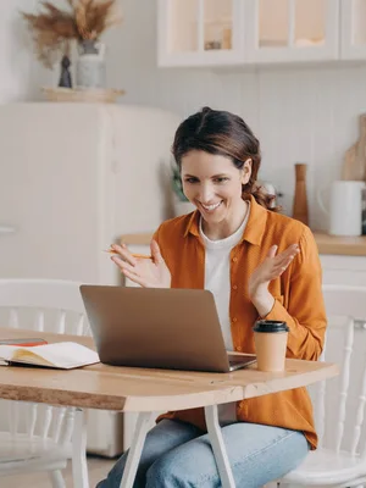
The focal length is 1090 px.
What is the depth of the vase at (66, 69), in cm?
448.4
